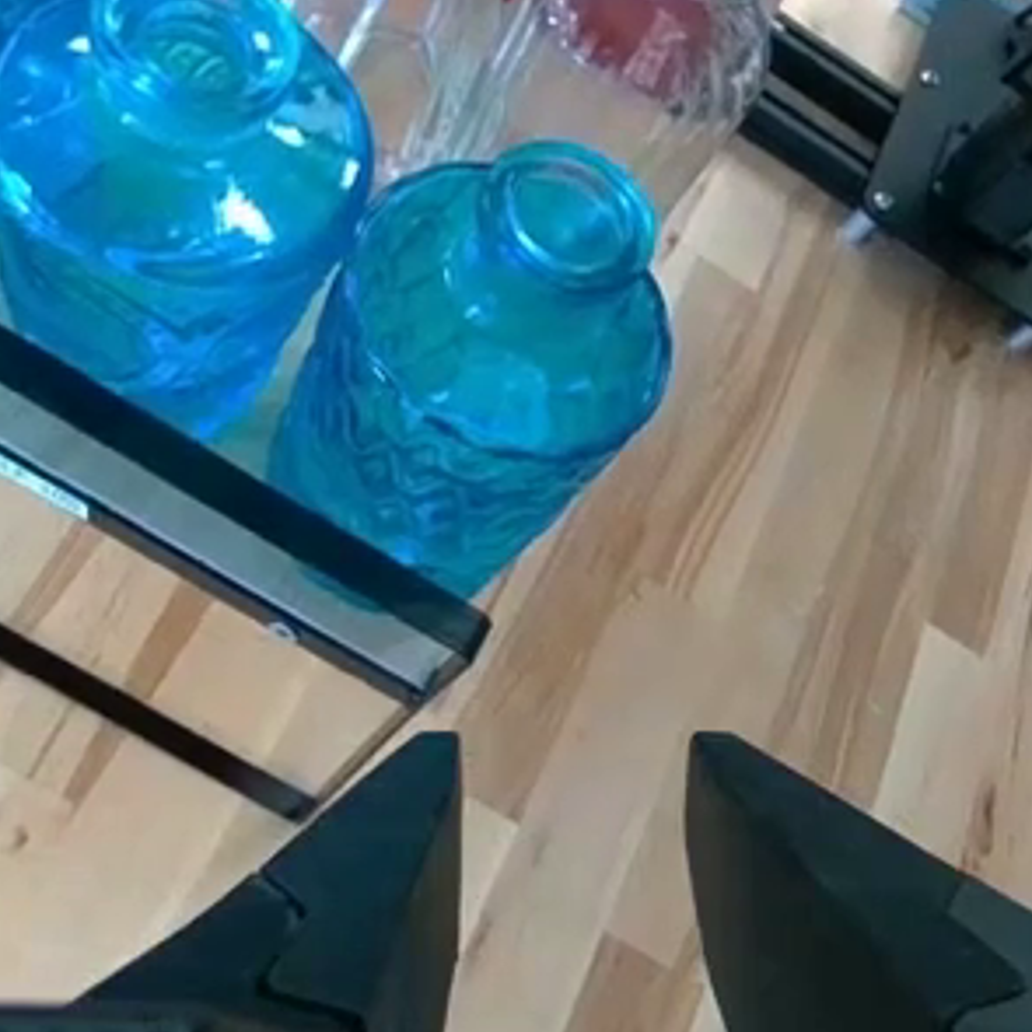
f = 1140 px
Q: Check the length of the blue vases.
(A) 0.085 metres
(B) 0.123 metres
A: (A)
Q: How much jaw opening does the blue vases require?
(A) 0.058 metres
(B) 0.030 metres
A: (A)
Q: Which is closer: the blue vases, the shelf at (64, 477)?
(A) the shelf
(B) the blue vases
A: (B)
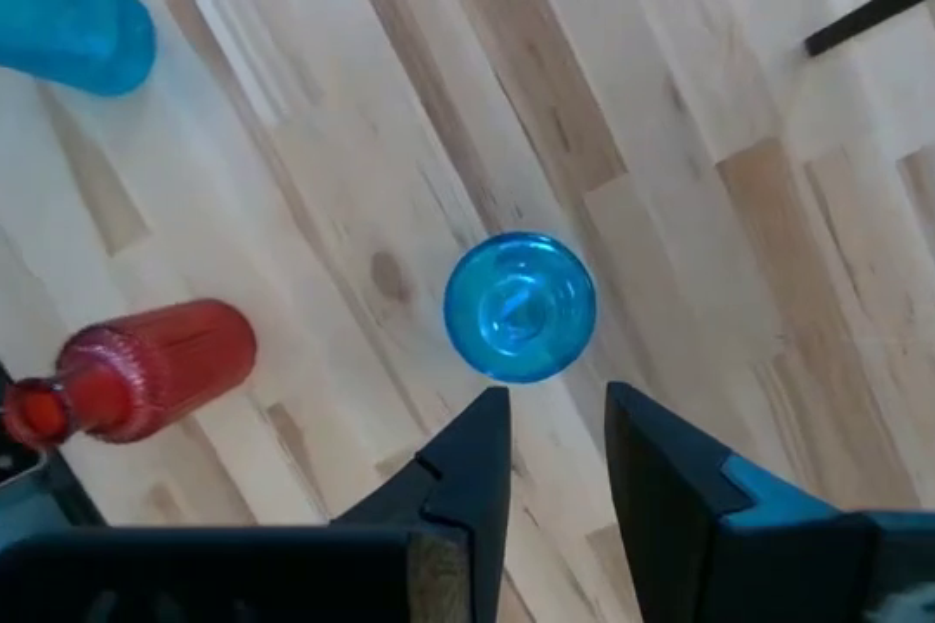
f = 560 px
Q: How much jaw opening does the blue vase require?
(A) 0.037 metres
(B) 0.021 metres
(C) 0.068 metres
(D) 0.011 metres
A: (C)
